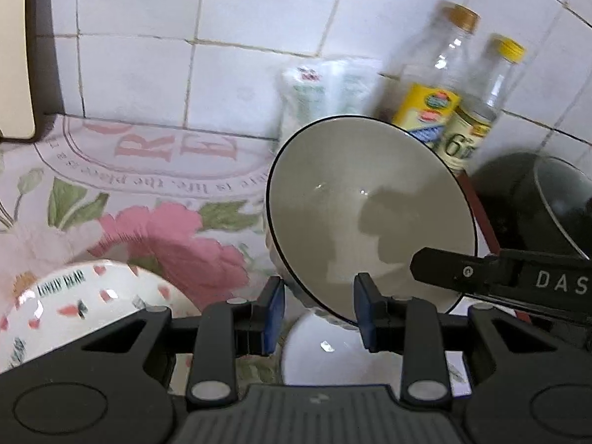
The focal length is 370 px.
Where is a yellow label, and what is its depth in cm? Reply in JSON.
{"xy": [423, 114], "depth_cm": 43.8}
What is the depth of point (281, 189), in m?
0.183
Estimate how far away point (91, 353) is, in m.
0.064
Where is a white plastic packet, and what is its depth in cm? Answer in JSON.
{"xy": [319, 89], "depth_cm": 42.8}
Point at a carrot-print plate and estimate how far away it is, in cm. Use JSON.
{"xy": [79, 297], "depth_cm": 26.4}
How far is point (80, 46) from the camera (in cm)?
35.9
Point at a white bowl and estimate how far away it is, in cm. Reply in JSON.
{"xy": [357, 194], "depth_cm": 21.2}
